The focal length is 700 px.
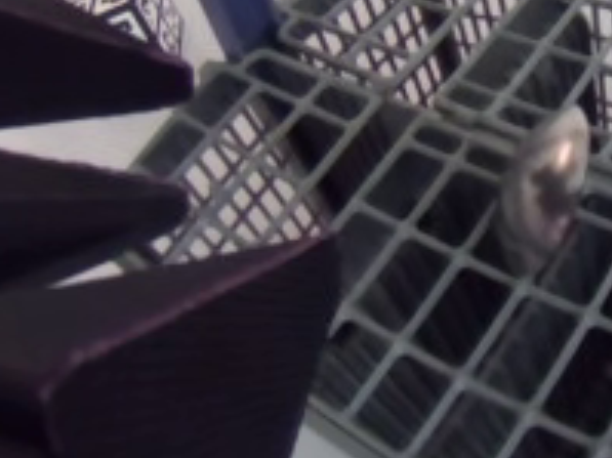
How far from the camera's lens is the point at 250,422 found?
0.091 m

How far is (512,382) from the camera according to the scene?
0.406ft

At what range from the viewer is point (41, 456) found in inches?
2.09

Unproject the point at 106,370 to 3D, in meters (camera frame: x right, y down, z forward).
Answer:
(-0.018, 0.013, 0.061)

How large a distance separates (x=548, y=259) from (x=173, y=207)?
7.2cm

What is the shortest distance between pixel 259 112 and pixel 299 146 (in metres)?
0.014

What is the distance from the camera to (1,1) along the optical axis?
0.478ft

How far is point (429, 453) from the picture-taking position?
120 millimetres

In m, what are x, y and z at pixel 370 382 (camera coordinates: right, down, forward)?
(0.011, 0.029, 0.131)

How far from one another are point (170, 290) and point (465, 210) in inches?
3.42

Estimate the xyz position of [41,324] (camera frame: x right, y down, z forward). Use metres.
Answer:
(-0.026, 0.010, 0.065)

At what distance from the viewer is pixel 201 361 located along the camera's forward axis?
7.7 cm

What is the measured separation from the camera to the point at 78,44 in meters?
0.151

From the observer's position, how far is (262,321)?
93 mm

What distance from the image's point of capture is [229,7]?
17.9cm

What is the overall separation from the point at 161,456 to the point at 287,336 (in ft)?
0.113

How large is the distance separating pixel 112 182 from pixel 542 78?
0.362 ft
